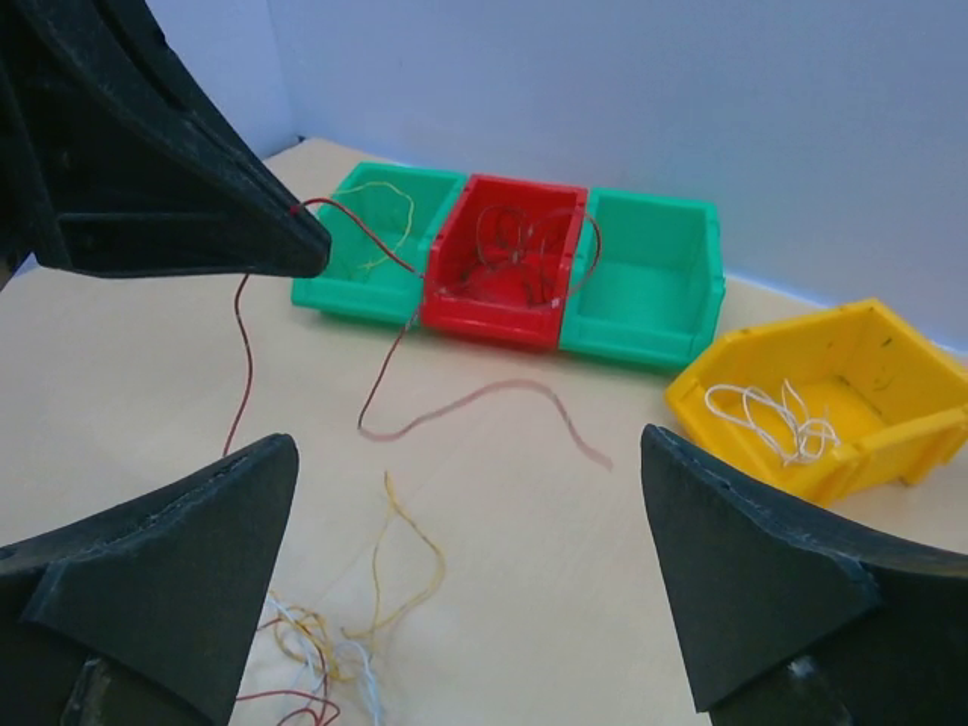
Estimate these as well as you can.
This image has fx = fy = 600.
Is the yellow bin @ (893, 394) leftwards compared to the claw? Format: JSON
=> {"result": false}
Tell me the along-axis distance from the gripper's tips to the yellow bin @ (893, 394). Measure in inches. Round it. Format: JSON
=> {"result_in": 8}
